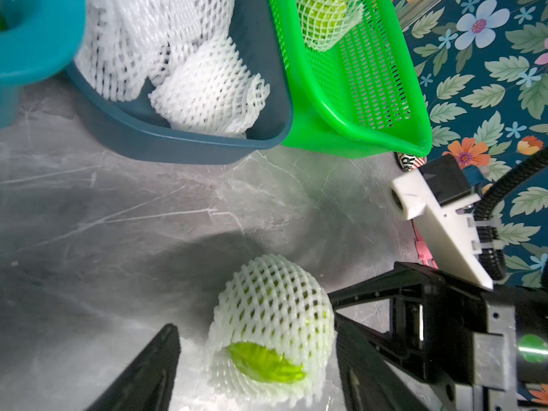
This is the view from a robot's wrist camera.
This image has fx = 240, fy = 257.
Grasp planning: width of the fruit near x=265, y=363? I'd put it at 2.1 cm.
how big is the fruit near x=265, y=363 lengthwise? Around 4.8 cm long.
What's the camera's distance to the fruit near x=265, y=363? Around 14.0 cm.
